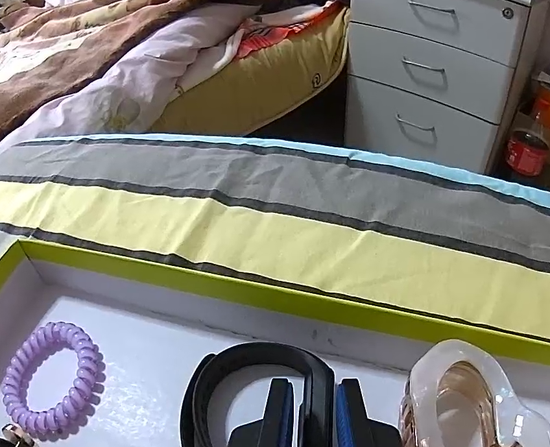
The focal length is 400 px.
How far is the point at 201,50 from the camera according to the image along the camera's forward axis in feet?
2.35

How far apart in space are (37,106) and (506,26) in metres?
0.82

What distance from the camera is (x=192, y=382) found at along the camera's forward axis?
133mm

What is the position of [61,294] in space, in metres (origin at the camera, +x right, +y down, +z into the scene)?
(-0.113, 0.033, 0.186)

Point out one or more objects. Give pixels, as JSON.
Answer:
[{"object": "black bracelet band", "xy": [248, 375]}, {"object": "purple spiral hair tie", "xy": [55, 383]}]

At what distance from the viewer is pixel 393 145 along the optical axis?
97.0cm

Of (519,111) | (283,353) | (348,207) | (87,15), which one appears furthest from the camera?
(87,15)

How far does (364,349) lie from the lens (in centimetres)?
14.4

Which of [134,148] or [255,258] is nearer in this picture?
[255,258]

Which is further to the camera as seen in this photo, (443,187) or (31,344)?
(443,187)

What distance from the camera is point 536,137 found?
80.6cm

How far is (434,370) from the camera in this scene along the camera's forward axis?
11.1 centimetres

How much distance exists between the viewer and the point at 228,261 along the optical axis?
198 millimetres

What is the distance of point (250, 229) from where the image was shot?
0.21 metres

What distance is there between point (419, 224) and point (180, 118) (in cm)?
57.1

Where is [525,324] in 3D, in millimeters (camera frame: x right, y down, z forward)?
(118, 44, 158)

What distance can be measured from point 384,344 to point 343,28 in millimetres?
906

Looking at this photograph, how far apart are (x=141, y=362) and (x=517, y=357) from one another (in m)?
0.15
